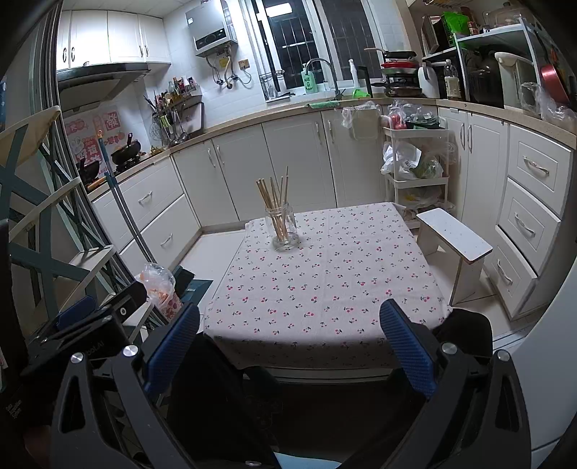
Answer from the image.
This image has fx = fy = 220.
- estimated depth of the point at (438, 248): 102.0 centimeters
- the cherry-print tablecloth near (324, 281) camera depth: 49.5 centimeters
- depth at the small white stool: 71.1 centimeters
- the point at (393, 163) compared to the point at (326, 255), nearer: the point at (326, 255)
